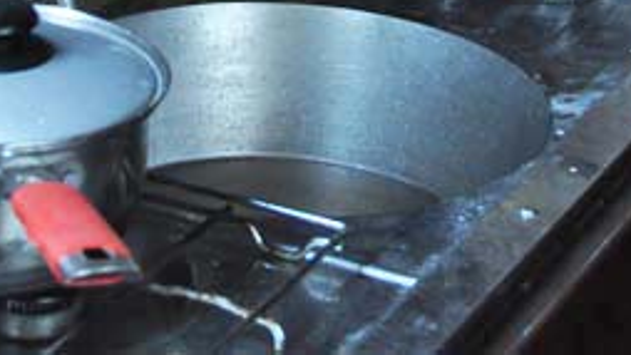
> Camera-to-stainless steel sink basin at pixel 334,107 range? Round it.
About 7 feet
